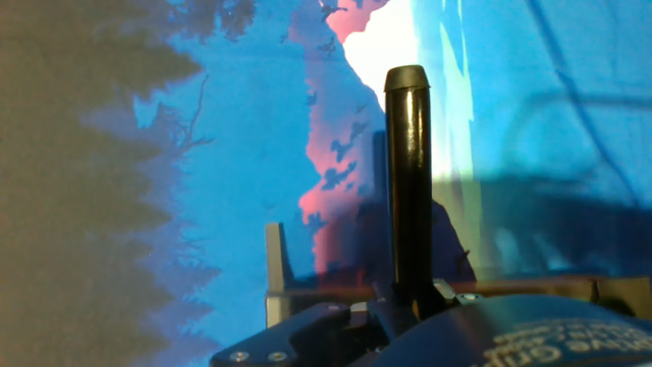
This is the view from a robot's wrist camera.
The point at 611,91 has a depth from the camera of three hundred ninety-one millimetres.
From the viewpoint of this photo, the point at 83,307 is two hundred ninety-five millimetres away.
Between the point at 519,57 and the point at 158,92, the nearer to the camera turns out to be the point at 158,92.
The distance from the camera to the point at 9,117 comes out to three hundred four millimetres.
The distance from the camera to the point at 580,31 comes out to three hundred ninety-five millimetres.
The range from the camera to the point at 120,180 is three hundred eleven millimetres.
